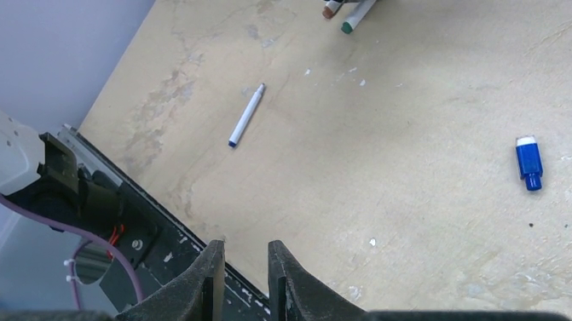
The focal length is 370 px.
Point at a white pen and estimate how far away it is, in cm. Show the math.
Position in the image: (241, 125)
Edge pixels: (230, 145), (263, 83)
Span in the image = √((263 − 230)² + (145 − 83)²) = 70 px
Actual span ≈ 8.4 cm
Depth = focal length × actual span / span in the image = 370 × 8.4 / 70 = 44.4 cm
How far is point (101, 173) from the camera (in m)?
0.575
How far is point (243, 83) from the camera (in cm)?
46.6
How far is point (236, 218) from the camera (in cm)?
40.6
